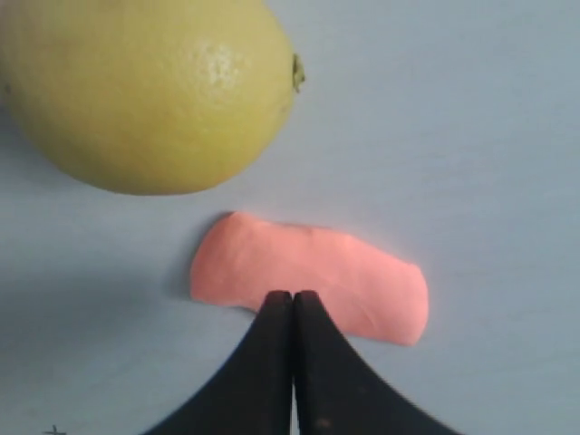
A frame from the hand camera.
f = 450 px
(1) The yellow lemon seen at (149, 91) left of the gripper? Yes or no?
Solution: Yes.
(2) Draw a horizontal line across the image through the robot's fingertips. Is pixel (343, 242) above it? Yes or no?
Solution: Yes.
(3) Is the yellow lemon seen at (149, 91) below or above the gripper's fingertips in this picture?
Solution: Above.
